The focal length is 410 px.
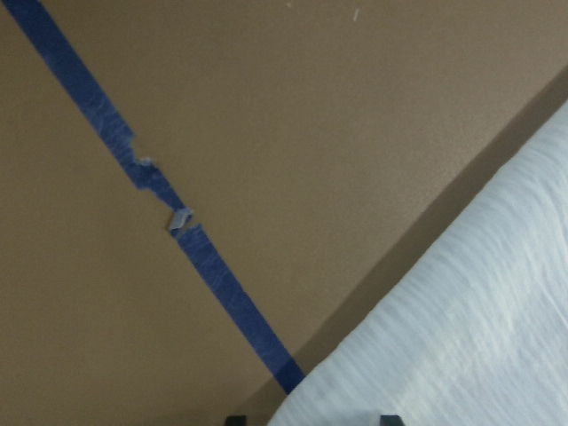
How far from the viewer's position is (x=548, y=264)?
172 millimetres

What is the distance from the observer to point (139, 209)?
145mm

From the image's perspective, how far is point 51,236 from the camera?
138mm

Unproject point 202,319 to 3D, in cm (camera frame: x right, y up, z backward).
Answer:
(-3.0, -3.9, -15.2)

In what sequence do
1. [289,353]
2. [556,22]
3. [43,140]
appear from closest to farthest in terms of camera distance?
[43,140] < [289,353] < [556,22]

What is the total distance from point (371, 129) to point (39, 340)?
0.143m

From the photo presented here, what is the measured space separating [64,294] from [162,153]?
0.059 m

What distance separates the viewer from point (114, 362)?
0.477 feet

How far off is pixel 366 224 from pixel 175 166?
0.078 metres

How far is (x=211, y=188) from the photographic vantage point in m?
0.151

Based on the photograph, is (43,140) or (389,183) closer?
(43,140)

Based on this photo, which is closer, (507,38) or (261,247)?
(261,247)

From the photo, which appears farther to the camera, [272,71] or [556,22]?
[556,22]

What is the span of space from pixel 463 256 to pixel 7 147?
0.548ft

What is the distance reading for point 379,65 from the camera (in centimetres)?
16.5

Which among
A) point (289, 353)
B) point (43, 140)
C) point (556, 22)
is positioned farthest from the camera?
point (556, 22)

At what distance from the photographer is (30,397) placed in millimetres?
139

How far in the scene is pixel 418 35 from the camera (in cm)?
16.9

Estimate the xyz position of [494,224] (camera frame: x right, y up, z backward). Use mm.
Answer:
(83, -4, -164)

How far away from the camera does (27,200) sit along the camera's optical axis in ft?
0.447

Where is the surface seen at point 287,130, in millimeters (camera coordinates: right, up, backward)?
(1, 32, -157)

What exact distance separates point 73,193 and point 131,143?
26mm

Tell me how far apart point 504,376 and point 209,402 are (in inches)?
4.76
